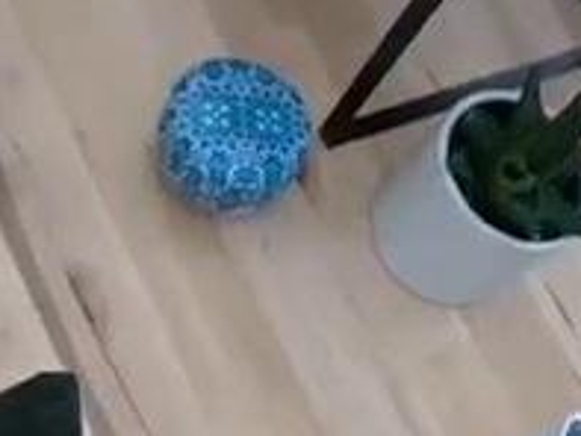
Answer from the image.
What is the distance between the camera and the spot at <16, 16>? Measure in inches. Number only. 17.0
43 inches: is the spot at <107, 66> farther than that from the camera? No
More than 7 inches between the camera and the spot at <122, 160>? Yes
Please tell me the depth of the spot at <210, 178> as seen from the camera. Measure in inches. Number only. 15.5
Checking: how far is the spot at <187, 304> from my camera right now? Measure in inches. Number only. 15.9
